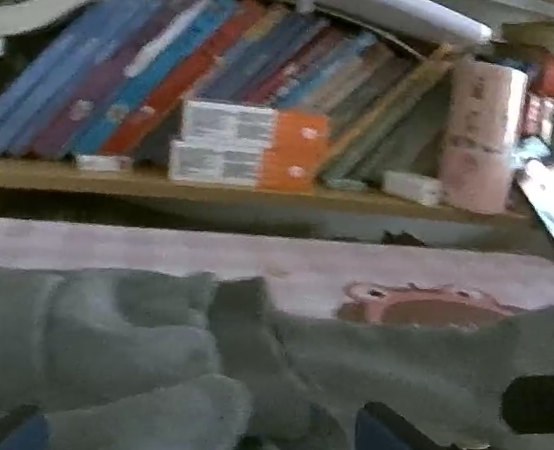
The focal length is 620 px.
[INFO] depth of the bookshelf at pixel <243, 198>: 61 centimetres
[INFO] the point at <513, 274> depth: 60 centimetres
